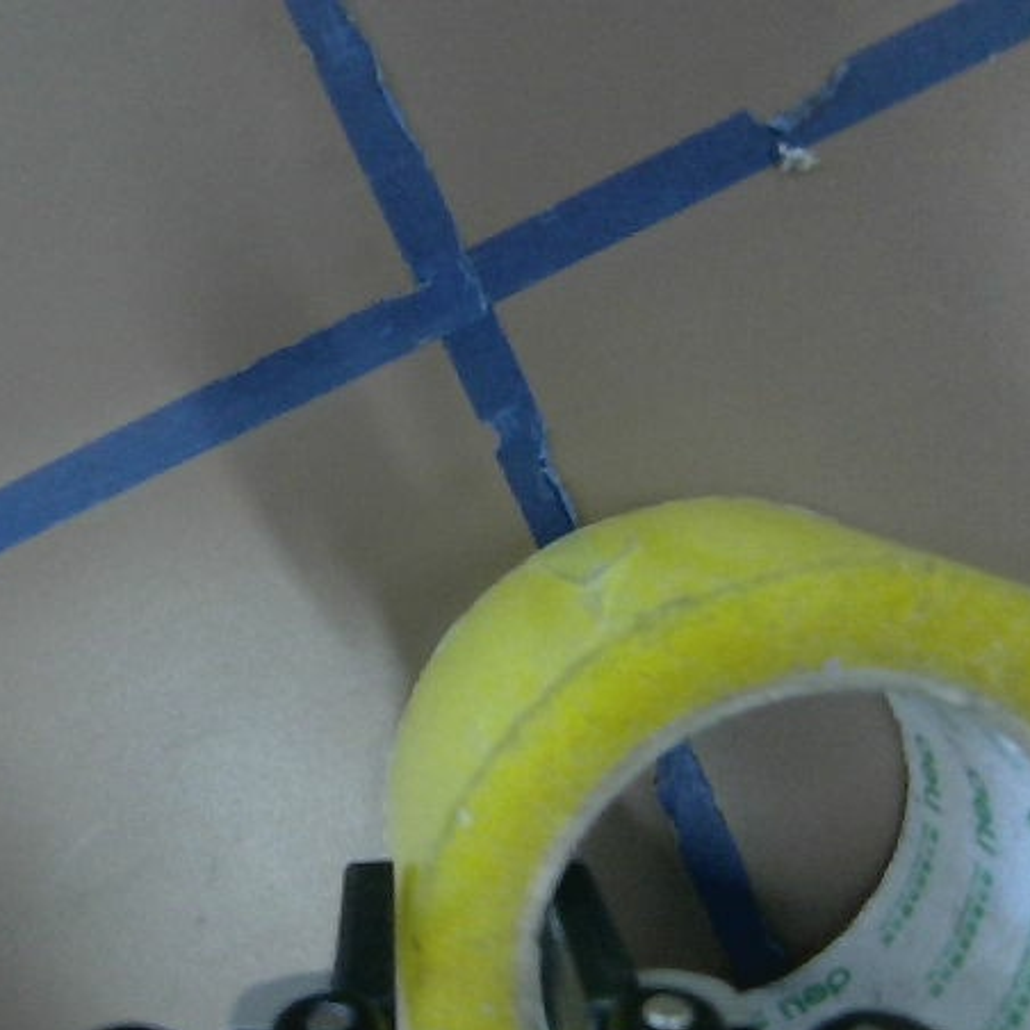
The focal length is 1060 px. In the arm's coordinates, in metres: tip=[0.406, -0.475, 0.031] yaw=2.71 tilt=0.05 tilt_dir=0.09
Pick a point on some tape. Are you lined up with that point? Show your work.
Tape: at (680, 616)
Going straight down, the gripper lands at: (465, 928)
Offset right in the image ~ 0.027 m
Offset up in the image ~ 0.052 m
Image right, in the arm's axes = (cos(yaw), sin(yaw)) = (cos(2.71), sin(2.71)) = (-0.908, 0.418)
Image up, in the arm's axes = (-sin(yaw), cos(yaw)) = (-0.418, -0.908)
Move = offset right * image right + offset up * image up = 0.027 * (-0.908, 0.418) + 0.052 * (-0.418, -0.908) = (-0.046, -0.036) m
Goal = tip + move = (0.406, -0.475) + (-0.046, -0.036) = (0.360, -0.511) m
Length of the move = sqrt((-0.046)**2 + (-0.036)**2) = 0.058 m
Lined up (within 0.02 m)? 0.058 >= 0.02, so no
